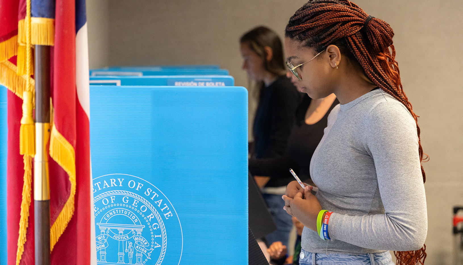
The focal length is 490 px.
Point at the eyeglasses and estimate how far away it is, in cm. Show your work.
Pixel: (294, 67)
Edges: (291, 71), (324, 51)
Apparent size = √((324 - 291)² + (71 - 51)²) = 39 px
Real size ≈ 11.1 cm
Distance = focal length · real size / apparent size = 490 · 11.1 / 39 = 139.5 cm
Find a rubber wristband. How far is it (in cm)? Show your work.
Pixel: (326, 225)
Edges: (324, 239), (327, 211)
Apparent size = √((327 - 324)² + (239 - 211)²) = 28 px
Real size ≈ 7.3 cm
Distance = focal length · real size / apparent size = 490 · 7.3 / 28 = 127.8 cm
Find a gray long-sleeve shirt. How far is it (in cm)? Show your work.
Pixel: (370, 180)
Edges: (367, 252), (372, 91)
Apparent size = √((372 - 367)² + (252 - 91)²) = 161 px
Real size ≈ 41.0 cm
Distance = focal length · real size / apparent size = 490 · 41.0 / 161 = 124.8 cm
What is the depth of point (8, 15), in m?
1.160
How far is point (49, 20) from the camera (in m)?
1.137
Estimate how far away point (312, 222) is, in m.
1.330
